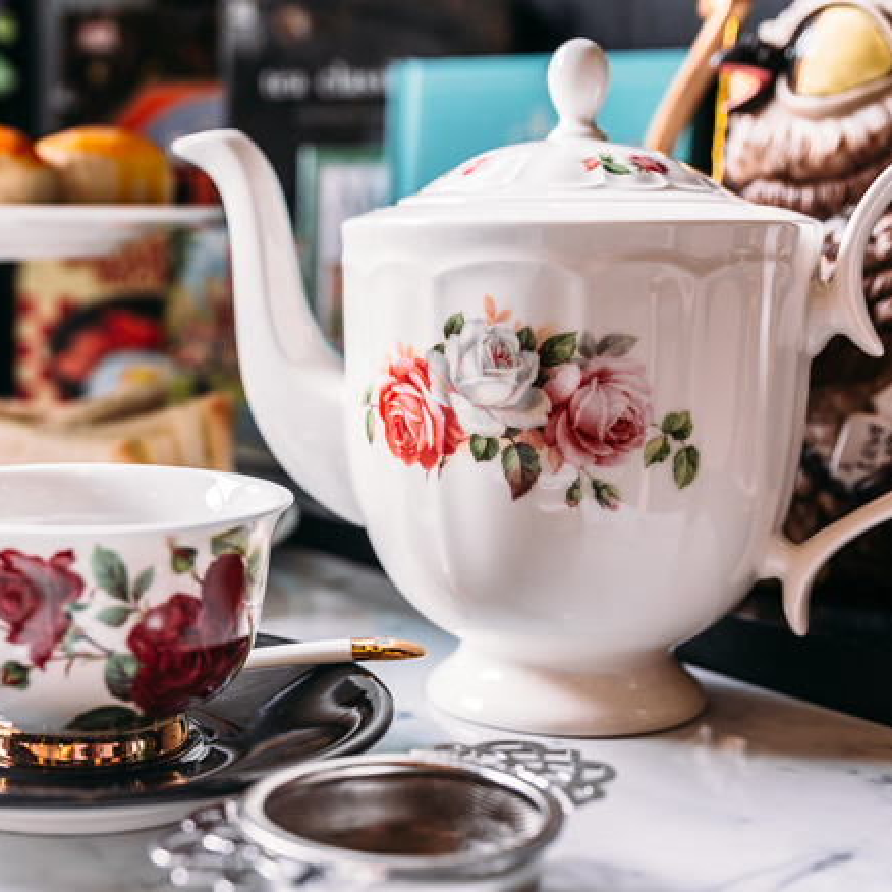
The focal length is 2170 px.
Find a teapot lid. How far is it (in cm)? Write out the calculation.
Location: (575, 151)
Endpoints: (404, 200), (730, 192)
Span in the image = √((730 - 404)² + (200 - 192)²) = 326 px
Actual span ≈ 8.5 cm
Depth = focal length · actual span / span in the image = 2170 · 8.5 / 326 = 56.6 cm
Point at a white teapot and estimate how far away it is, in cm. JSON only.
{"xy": [581, 400], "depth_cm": 54.4}
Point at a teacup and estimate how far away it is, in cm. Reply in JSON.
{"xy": [60, 599], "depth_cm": 51.1}
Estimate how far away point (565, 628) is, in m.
0.566
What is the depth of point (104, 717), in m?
0.520
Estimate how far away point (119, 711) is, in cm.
51.9
